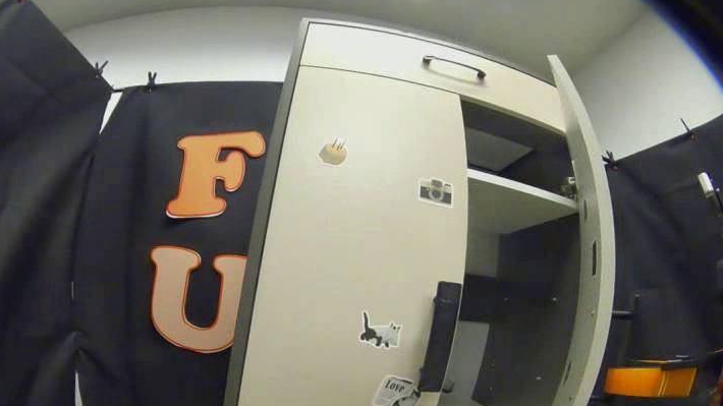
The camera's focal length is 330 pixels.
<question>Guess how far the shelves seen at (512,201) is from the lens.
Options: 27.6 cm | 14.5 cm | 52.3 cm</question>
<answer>52.3 cm</answer>
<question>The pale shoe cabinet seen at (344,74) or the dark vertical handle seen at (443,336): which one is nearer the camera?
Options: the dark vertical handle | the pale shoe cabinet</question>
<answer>the dark vertical handle</answer>
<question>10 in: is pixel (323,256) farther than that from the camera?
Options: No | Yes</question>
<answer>Yes</answer>
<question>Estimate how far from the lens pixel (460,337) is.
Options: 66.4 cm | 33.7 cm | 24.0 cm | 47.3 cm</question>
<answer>66.4 cm</answer>
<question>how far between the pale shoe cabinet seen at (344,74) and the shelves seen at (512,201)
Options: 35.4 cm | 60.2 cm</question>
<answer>35.4 cm</answer>
